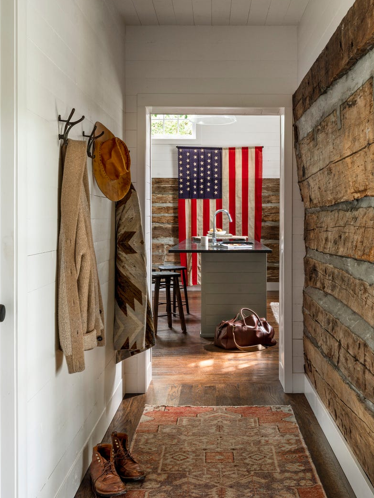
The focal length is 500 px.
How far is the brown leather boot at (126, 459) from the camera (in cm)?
240.6
